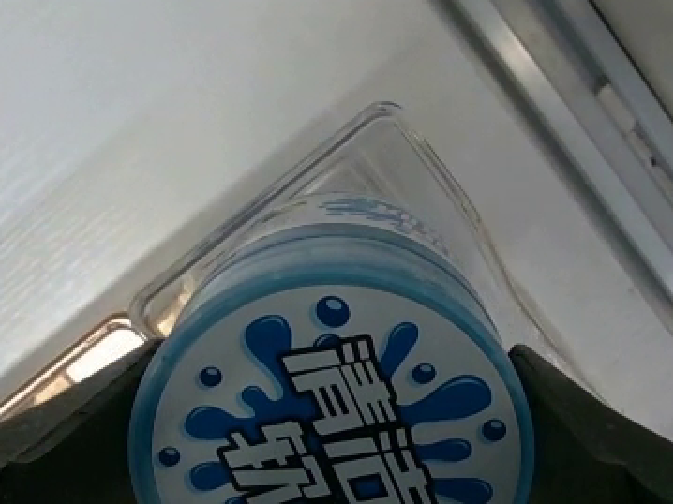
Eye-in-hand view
Depth comparison of the round blue-white roll at pixel 332,450 and the metal rail at pixel 649,180: the farther is the metal rail.
From where the picture was taken, the surface at 617,295 is about 248 millimeters away.
Of the surface at 621,51 and the surface at 312,242, the one with the larger depth is the surface at 621,51.
The distance between the lens and the surface at 53,499 is 91 millimeters.
The range from the camera to the surface at 214,401 is 112 millimeters.
The distance from the camera to the surface at 27,347 is 240 millimeters.
A string stretched from the metal rail at pixel 649,180 to the surface at 53,499 would measure 263 millimeters.
The surface at 672,300 sits 265 millimeters from the camera.
